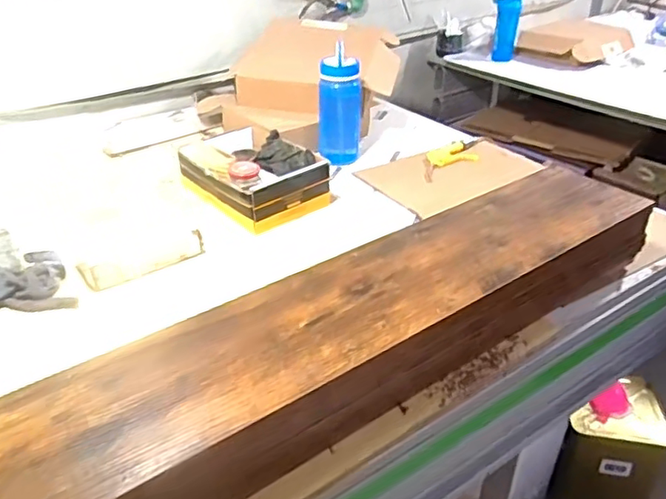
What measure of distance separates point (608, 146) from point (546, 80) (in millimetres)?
395

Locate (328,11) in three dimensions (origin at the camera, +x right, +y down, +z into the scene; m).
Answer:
(-0.016, -0.871, 2.069)

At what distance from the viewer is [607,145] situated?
228.6 cm

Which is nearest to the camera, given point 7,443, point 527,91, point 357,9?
point 7,443

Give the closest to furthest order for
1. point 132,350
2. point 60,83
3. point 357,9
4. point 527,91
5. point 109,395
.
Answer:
point 109,395, point 132,350, point 60,83, point 357,9, point 527,91

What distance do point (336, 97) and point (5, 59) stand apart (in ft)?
3.056

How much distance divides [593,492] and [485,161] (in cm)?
98.9

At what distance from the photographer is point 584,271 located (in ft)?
3.103

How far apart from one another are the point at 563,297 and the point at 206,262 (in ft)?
2.084

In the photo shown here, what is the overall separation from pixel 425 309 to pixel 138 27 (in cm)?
144.8

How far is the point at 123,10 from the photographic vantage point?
5.594 ft

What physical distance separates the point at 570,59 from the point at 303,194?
1723mm

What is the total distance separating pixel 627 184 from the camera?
7.402ft

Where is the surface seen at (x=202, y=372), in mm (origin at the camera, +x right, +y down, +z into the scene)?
(-151, 143, 650)

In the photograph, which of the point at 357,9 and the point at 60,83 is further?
the point at 357,9

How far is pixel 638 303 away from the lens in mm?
1214

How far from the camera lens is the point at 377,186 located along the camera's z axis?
4.758 feet

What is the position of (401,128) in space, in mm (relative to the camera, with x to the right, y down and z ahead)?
(207, -369, 1730)

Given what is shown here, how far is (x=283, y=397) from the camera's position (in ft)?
2.042

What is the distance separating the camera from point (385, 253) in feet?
2.869

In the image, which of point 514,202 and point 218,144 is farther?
point 218,144

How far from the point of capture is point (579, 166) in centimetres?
232.0

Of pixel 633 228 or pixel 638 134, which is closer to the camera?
pixel 633 228
